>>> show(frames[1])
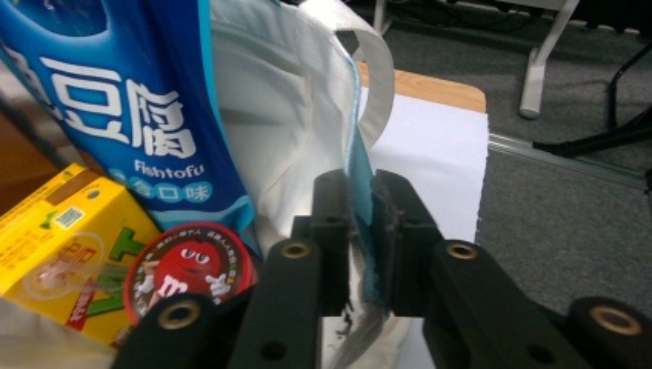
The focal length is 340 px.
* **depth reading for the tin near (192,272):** 17.3 centimeters.
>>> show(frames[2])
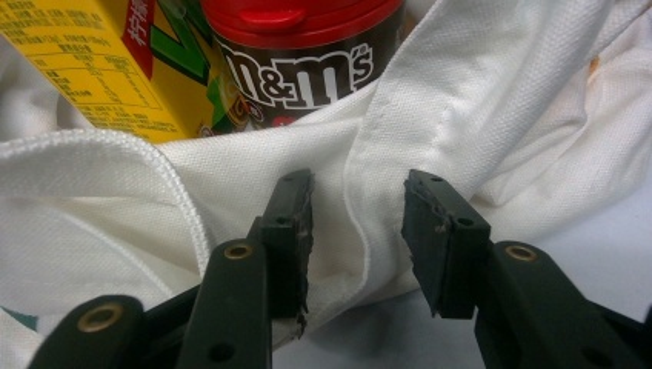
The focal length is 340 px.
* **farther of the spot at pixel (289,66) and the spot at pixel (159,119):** The spot at pixel (159,119).
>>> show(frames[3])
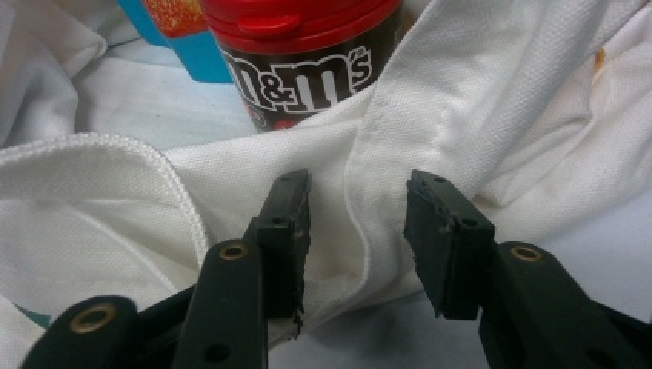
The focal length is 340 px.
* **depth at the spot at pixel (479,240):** 6.6 centimeters.
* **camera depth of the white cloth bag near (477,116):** 9.4 centimeters.
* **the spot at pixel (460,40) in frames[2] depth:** 8.7 centimeters.
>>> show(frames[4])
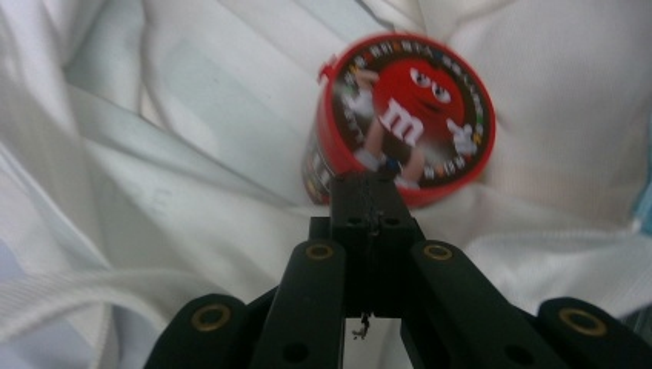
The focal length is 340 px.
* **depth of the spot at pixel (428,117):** 11.5 centimeters.
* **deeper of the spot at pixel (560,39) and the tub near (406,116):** The spot at pixel (560,39).
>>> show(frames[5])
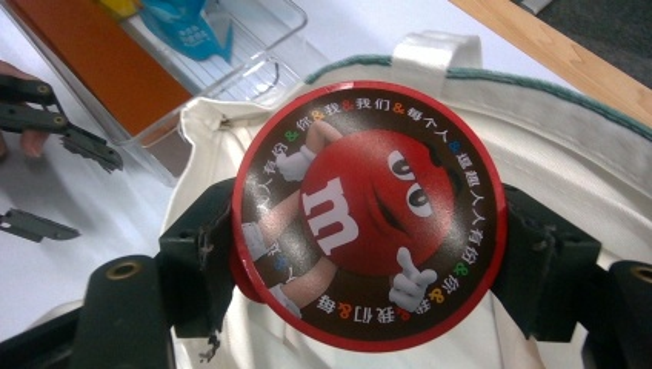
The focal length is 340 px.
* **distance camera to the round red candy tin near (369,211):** 8.2 centimeters.
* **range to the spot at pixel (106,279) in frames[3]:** 9.6 centimeters.
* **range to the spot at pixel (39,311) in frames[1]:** 15.3 centimeters.
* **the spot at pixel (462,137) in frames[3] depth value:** 9.7 centimeters.
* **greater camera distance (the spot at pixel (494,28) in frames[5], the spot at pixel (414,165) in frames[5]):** The spot at pixel (494,28) in frames[5].
